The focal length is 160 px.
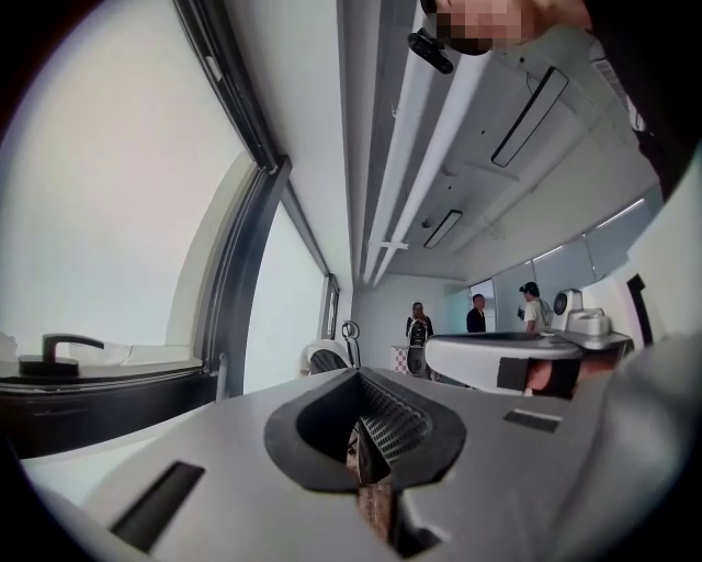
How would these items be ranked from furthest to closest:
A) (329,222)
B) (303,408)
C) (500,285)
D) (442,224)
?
(500,285)
(442,224)
(329,222)
(303,408)

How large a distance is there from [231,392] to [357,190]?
3.966ft

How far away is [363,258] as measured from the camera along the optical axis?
2.255 meters

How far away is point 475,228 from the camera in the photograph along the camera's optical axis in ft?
9.247

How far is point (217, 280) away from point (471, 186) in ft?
9.809

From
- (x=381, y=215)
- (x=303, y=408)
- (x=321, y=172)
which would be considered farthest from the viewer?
(x=381, y=215)

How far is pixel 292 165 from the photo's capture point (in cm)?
62.9

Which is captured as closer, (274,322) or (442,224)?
(274,322)

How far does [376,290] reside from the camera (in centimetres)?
347.4

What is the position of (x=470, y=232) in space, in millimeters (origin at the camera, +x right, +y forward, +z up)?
(2426, 2951, 1095)

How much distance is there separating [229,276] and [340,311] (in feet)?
8.075

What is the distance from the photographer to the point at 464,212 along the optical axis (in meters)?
2.483

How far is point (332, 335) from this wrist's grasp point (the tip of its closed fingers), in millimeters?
2504

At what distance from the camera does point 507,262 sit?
257.8 cm

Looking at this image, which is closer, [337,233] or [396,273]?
[337,233]

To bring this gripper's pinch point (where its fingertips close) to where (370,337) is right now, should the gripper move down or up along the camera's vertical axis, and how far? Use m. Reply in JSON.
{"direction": "down", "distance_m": 0.992}

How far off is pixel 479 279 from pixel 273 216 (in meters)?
4.279

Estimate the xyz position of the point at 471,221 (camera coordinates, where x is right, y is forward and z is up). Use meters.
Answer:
(2.236, 2.650, 1.208)

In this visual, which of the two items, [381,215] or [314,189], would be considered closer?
[314,189]

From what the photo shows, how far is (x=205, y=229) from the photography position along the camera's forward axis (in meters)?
0.378

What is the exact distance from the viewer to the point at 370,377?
9.6cm

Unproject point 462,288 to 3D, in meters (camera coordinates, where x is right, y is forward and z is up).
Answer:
(2.730, 3.719, -0.086)

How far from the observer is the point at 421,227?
281.8cm

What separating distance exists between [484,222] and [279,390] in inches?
148.49

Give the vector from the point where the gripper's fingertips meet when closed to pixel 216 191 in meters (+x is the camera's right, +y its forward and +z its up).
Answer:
(-0.428, 0.275, 0.341)

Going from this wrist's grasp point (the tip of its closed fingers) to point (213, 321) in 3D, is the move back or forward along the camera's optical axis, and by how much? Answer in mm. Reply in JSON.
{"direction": "forward", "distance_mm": 260}

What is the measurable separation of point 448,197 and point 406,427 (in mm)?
3002
